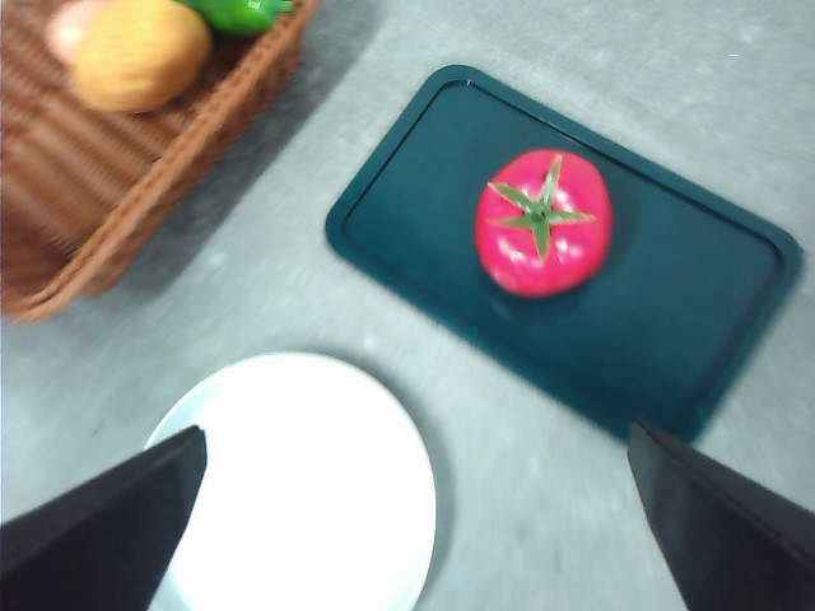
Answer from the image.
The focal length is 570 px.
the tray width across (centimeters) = 15.8
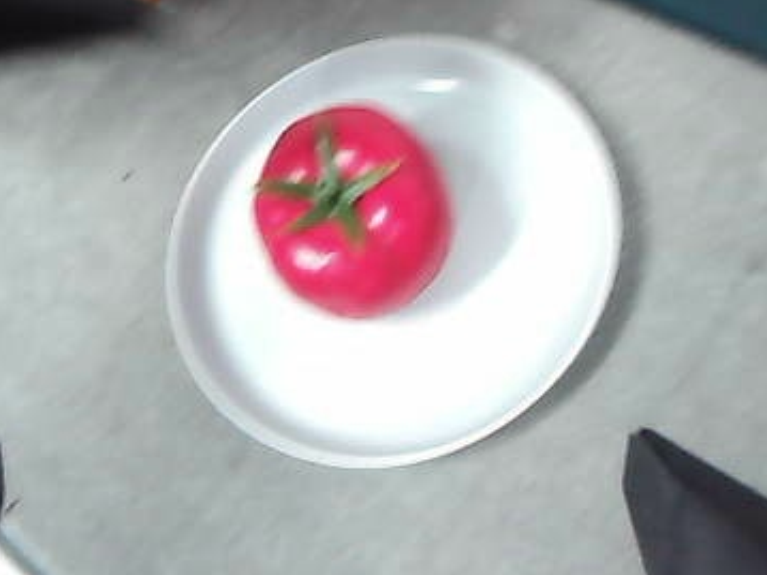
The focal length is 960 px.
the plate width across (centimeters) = 18.9
